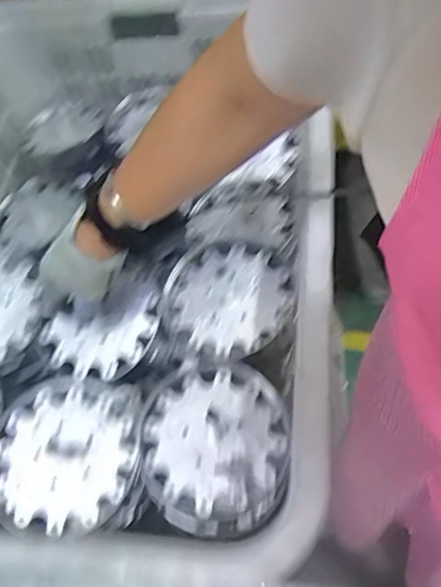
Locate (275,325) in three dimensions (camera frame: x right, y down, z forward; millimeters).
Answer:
(65, 38, 633)

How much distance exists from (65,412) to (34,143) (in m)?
0.631

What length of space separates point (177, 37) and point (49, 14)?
10.83 inches

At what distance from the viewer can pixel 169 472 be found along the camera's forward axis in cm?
55.9

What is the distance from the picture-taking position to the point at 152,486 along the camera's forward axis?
553 mm

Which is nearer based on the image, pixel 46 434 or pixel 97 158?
pixel 46 434

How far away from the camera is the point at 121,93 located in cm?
104.7

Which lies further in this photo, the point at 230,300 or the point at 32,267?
the point at 32,267

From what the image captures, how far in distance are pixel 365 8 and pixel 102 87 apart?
91.8 centimetres

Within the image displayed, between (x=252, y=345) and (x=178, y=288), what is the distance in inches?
5.07

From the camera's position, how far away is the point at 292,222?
808 mm

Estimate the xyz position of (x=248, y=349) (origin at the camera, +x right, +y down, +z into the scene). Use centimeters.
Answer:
(3.2, 6.5, 62.2)

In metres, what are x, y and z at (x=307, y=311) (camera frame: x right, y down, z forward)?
(0.088, 0.018, 0.545)

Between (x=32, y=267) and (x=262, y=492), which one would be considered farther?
(x=32, y=267)

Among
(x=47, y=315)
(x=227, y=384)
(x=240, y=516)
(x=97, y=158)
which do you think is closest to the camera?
(x=240, y=516)

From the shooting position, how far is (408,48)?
219mm

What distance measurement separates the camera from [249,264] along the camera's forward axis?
2.240ft

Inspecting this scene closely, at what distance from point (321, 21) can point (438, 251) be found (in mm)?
132

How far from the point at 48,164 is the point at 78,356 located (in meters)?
0.439

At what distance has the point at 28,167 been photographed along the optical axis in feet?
3.476

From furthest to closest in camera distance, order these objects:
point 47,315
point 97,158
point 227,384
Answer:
1. point 97,158
2. point 47,315
3. point 227,384

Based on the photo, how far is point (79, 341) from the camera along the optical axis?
0.679 meters

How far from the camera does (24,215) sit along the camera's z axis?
3.079 feet
